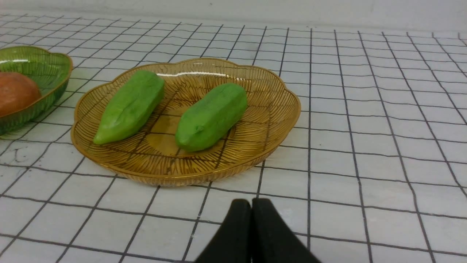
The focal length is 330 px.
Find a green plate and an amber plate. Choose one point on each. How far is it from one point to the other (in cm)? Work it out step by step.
Green plate: at (46, 66), depth ≈ 49.7 cm
Amber plate: at (145, 157), depth ≈ 35.9 cm
Difference across the image ≈ 22.7 cm
Depth difference = 49.7 - 35.9 = 13.8 cm
Straight-line distance = sqrt(difference across the image^2 + depth difference^2) = sqrt(22.7^2 + 13.8^2) = 26.6 cm
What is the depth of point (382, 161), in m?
0.36
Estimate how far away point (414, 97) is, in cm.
47.5
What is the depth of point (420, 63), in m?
0.57
